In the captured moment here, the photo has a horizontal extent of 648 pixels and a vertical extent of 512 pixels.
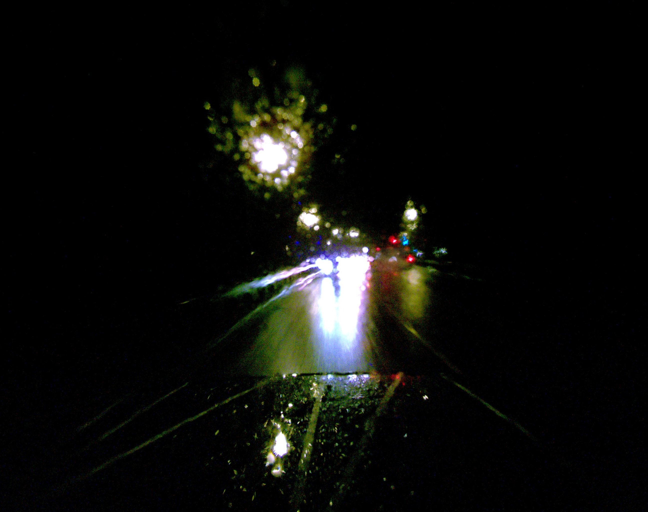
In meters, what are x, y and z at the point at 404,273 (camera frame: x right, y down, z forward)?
(7.88, 1.50, 22.72)

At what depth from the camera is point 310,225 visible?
1630 inches

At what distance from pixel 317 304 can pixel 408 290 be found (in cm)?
451

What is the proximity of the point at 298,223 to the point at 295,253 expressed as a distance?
132 ft

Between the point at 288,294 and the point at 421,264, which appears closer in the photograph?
the point at 288,294

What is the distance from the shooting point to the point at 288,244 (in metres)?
29.2

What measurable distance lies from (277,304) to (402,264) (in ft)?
57.3

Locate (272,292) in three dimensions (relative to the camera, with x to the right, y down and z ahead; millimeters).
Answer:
(-2349, 1541, 10212)

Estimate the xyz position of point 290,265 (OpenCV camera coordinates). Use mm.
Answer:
(-3696, 752, 24487)

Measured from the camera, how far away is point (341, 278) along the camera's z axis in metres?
16.8

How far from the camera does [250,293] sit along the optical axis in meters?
7.42

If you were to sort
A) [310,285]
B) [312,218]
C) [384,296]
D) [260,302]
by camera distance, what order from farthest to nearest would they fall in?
1. [312,218]
2. [310,285]
3. [384,296]
4. [260,302]

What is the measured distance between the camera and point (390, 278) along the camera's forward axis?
1461 centimetres

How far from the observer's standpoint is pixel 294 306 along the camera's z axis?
25.6 feet

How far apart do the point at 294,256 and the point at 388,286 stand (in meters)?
18.4

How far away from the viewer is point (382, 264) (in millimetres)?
18341

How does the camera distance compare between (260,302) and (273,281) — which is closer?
(260,302)

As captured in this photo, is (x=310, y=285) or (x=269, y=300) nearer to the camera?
(x=269, y=300)

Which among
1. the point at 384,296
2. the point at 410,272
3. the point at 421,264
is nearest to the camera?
the point at 384,296

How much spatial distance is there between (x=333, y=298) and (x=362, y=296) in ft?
3.91

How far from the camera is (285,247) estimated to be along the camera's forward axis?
2942cm

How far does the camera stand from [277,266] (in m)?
20.6

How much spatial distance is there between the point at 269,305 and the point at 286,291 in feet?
9.10
